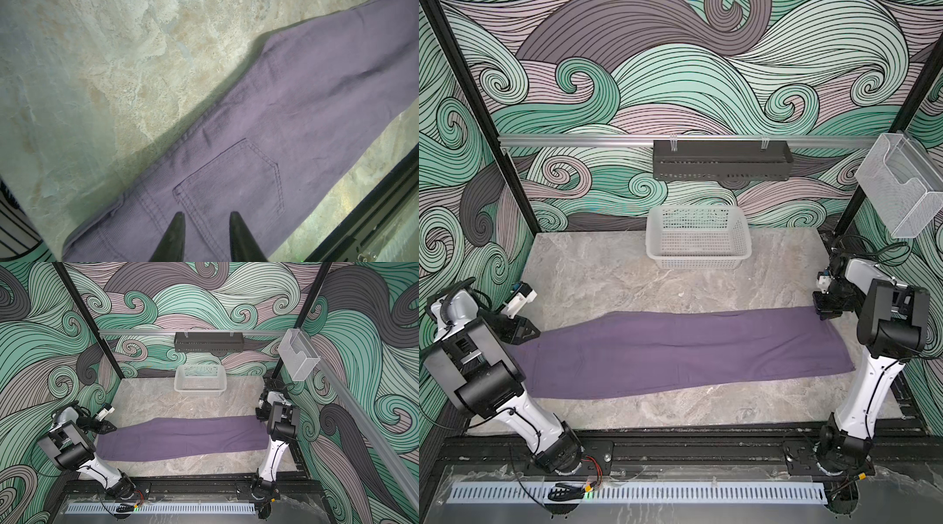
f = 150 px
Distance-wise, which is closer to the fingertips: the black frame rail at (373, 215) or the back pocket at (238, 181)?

The back pocket.

